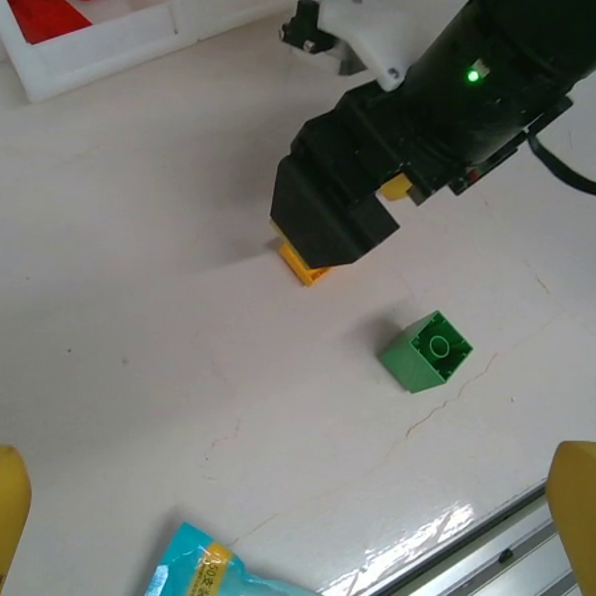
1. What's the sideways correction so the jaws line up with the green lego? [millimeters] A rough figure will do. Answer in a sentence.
The left-right offset of the green lego with respect to the end effector is 82 millimeters to the right.
